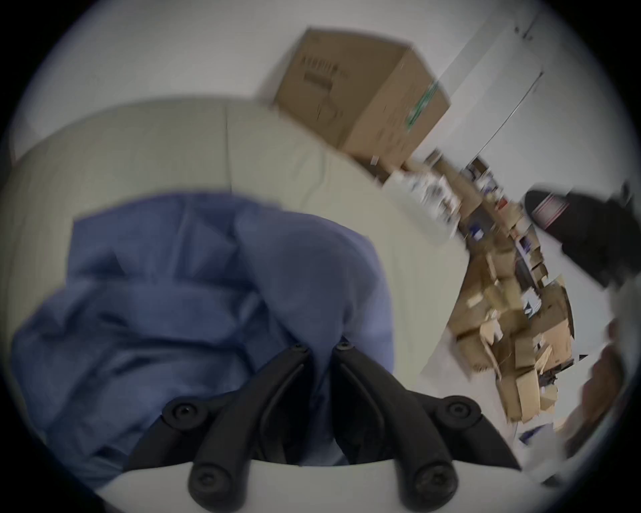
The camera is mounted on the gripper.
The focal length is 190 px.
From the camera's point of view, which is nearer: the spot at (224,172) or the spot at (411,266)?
spot at (224,172)

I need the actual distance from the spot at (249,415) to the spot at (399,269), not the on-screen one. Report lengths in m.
0.367

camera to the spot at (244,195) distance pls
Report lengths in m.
0.283

